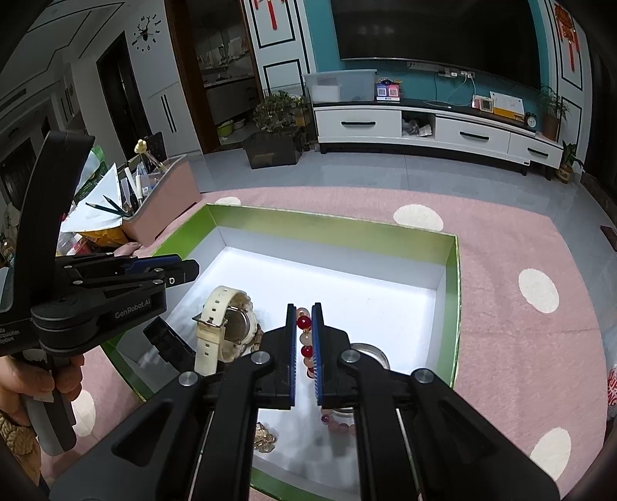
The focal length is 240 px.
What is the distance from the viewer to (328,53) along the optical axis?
4.450ft

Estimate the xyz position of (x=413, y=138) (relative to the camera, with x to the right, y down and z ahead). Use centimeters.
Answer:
(74.7, -76.8, 138.0)

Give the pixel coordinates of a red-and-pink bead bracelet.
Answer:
[305,333]

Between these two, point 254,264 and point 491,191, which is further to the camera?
point 491,191

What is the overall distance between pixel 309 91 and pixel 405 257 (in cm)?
161.1

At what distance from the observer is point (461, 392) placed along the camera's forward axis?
136 mm

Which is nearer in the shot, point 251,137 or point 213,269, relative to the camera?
point 213,269

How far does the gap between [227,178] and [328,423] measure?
1781 millimetres

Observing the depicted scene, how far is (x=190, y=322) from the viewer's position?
23.4 cm

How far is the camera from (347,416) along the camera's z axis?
0.14m

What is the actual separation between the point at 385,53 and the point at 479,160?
1.03m

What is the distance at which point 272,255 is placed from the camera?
285 mm

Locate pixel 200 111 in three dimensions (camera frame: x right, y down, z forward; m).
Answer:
(-1.154, -1.531, 2.104)

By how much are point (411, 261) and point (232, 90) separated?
11.580 ft

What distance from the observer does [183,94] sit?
73.89 inches

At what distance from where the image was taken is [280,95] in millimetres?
1538

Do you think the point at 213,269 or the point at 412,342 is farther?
the point at 213,269

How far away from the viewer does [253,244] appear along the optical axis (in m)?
0.28
